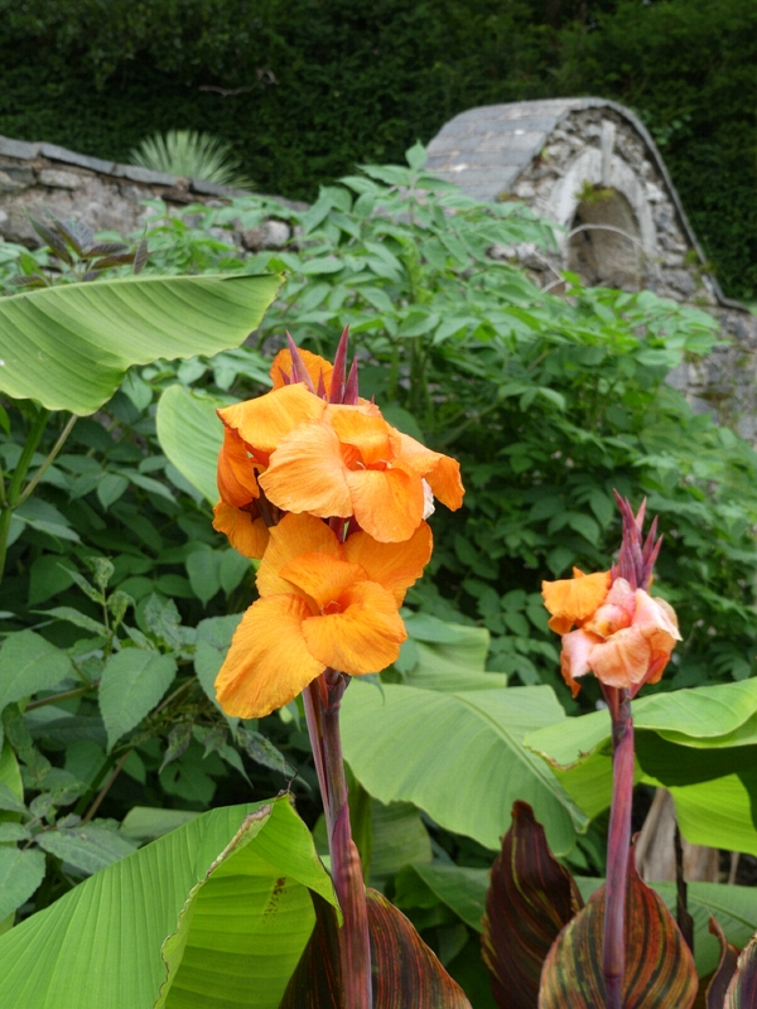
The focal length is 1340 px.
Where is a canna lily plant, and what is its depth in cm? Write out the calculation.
Position in the image: (331, 623)
Edge pixels: (305, 351), (361, 1007)
Size in the image = √((361 − 305)² + (1007 − 351)²) = 658 px
Actual size ≈ 33.5 cm
Depth = focal length × actual size ÷ size in the image = 1340 × 33.5 ÷ 658 = 68.2 cm
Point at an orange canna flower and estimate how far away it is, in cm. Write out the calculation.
Position in the image: (319, 612)
Edge pixels: (221, 703), (425, 524)
Size in the image = √((425 − 221)² + (703 − 524)²) = 271 px
Actual size ≈ 13.7 cm
Depth = focal length × actual size ÷ size in the image = 1340 × 13.7 ÷ 271 = 67.7 cm
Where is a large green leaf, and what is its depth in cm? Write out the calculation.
Position in the image: (456, 752)
Edge pixels: (342, 714), (584, 817)
Size in the image = √((584 − 342)² + (817 − 714)²) = 263 px
Actual size ≈ 19.1 cm
Depth = focal length × actual size ÷ size in the image = 1340 × 19.1 ÷ 263 = 97.3 cm
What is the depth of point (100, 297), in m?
0.920
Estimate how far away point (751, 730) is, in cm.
81.3
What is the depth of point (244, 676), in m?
0.668
